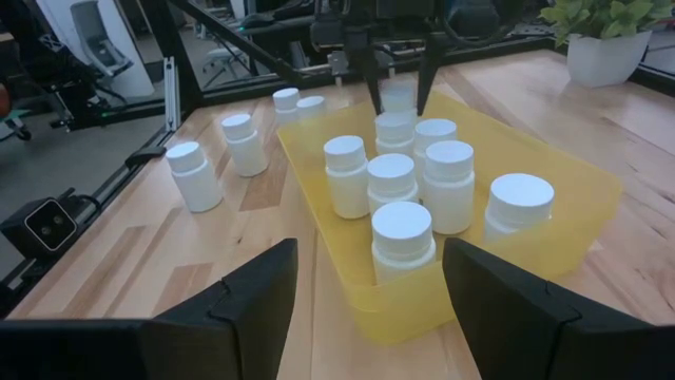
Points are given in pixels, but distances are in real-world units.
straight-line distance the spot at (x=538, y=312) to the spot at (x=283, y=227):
29.0 cm
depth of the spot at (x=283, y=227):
33.7 cm
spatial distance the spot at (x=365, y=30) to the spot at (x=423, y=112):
10.4 cm
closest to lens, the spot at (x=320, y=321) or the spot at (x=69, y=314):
The spot at (x=320, y=321)
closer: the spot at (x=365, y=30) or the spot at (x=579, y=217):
The spot at (x=579, y=217)
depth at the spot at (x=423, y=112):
37.0 cm
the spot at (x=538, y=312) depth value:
6.2 cm
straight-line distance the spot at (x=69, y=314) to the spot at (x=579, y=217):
39.1 cm
